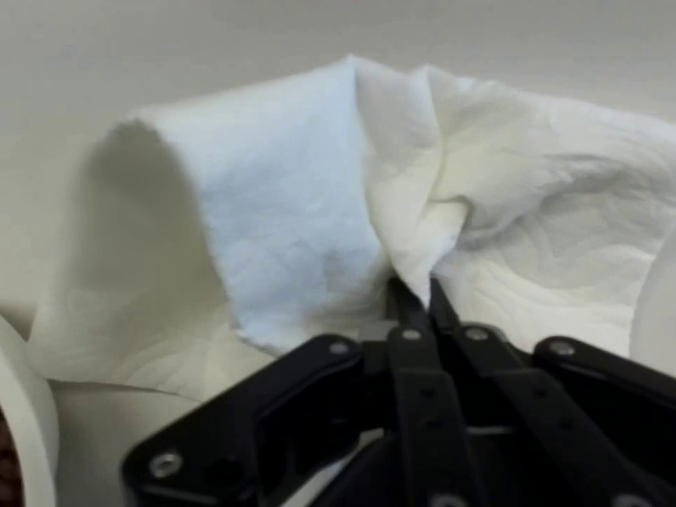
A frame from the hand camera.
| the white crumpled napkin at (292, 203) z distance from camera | 14.8 centimetres |
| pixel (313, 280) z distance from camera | 15.6 centimetres |
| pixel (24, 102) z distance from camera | 17.3 centimetres |
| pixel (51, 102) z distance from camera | 17.3 centimetres |
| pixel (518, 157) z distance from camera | 15.5 centimetres |
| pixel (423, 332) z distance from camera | 13.1 centimetres |
